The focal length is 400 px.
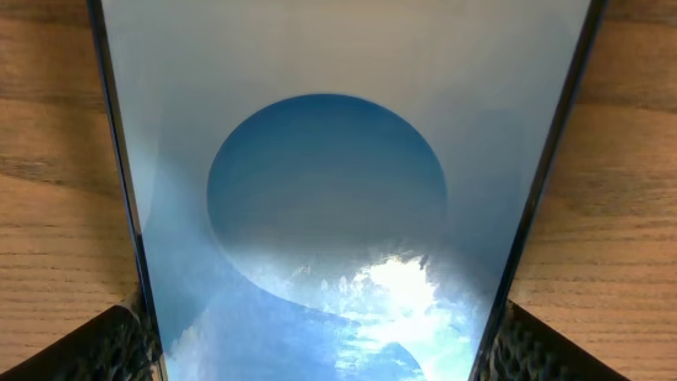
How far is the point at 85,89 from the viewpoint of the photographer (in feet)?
0.229

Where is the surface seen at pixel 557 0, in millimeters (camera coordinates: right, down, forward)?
(33, -29, 60)

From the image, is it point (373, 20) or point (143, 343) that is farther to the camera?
point (143, 343)

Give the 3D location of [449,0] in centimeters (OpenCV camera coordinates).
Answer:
(1.7, -2.9, 6.1)

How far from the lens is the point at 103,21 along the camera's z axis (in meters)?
0.060

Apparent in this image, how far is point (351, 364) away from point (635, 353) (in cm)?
7.1

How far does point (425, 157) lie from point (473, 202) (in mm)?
14

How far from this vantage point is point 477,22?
62 mm

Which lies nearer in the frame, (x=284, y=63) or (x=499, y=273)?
(x=284, y=63)

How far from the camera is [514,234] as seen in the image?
81 mm

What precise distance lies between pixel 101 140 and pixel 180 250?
26 mm

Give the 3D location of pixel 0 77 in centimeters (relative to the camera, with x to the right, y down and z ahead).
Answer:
(-6.1, -2.0, 6.9)

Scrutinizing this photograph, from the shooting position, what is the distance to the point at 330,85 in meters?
0.067

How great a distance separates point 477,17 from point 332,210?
41 millimetres

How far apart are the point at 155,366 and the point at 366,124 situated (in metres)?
0.079

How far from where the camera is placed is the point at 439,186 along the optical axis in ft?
0.248

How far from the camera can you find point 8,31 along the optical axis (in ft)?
0.213

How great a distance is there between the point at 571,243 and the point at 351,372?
5.8 cm

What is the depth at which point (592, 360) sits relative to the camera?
68mm

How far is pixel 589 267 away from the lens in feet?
0.295
